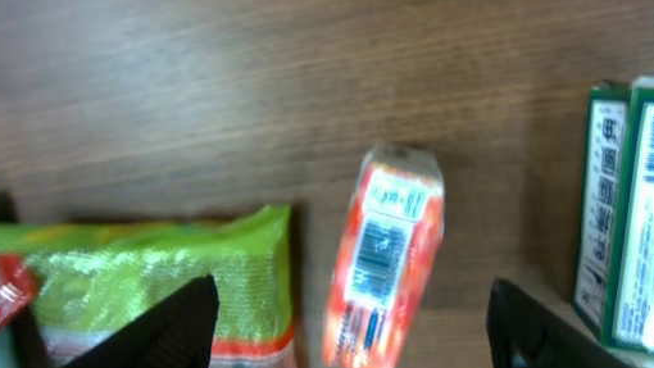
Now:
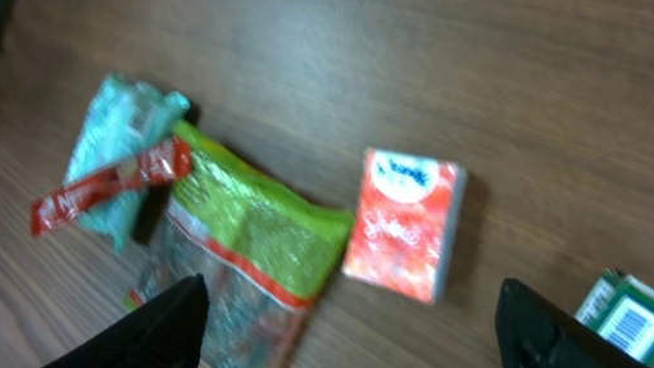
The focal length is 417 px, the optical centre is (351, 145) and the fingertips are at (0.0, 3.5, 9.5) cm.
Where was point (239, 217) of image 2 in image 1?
[141, 296]
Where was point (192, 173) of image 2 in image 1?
[46, 283]
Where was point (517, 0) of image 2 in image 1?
out of view
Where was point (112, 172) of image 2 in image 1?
out of view
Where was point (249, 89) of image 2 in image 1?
[53, 132]
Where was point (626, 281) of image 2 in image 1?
[634, 86]
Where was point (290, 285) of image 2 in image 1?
[258, 331]
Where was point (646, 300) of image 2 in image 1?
out of view
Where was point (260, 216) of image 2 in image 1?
[169, 277]
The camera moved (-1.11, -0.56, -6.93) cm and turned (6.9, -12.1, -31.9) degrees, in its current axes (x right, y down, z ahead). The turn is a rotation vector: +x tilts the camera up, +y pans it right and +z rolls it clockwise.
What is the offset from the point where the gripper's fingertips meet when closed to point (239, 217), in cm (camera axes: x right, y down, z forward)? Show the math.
In image 1: (141, 296)
Lens distortion: small
With the camera's turn undone = (141, 296) rotated by (-6.9, 12.1, 31.9) degrees = (177, 230)
Disparity in x = 177 - 239 = -62 px
Pixels from centre = 177 - 351 = -174 px
Depth = (focal length · move right - pixels from centre · move ahead) / disparity = (417 · (-1.11) - (-174) · (-6.93)) / (-62) = (-462.87 - 1205.82) / (-62) = -1668.69 / (-62) = 26.9 cm
Right of the camera = (x - centre x) · depth / focal length = (239 - 351) · 26.9 / 417 = -7.2 cm
Down from the camera = (y - centre y) · depth / focal length = (217 - 145) · 26.9 / 417 = 4.6 cm
From the fingertips = (right, down, depth) - fingertips = (-7.2, 4.6, 26.9) - (0.0, 3.5, 9.5) = (-7.2, 1.1, 17.4) cm
Would closing now pinch that exact spot? no
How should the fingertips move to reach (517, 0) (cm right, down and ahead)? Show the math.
In image 1: out of view, so can't triangulate
Depth ≈ 23.9 cm
Right of the camera = (x - centre x) · depth / focal length = (517 - 351) · 23.9 / 417 = 9.5 cm
Down from the camera = (y - centre y) · depth / focal length = (0 - 145) · 23.9 / 417 = -8.3 cm
From the fingertips = (right, down, depth) - fingertips = (9.5, -8.3, 23.9) - (0.0, 3.5, 9.5) = (9.5, -11.8, 14.4) cm
Would closing now pinch that exact spot? no
